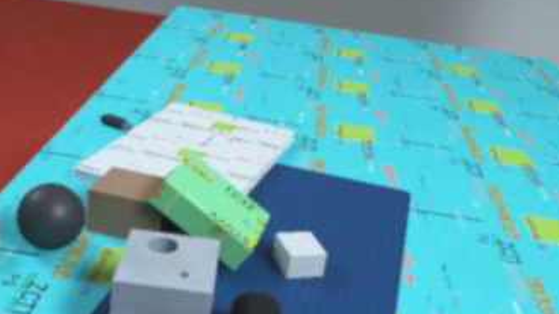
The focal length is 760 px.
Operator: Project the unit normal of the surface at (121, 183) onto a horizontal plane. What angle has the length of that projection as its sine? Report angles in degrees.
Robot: Approximately 0 degrees.
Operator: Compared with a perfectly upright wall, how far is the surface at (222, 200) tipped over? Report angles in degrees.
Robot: Approximately 60 degrees.
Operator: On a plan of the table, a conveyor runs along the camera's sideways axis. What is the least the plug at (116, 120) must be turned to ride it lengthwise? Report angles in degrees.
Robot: Approximately 26 degrees.
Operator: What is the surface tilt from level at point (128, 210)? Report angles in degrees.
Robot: Approximately 90 degrees.
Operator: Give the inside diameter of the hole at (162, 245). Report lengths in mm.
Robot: Approximately 23 mm.
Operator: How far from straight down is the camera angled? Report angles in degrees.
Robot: Approximately 67 degrees.
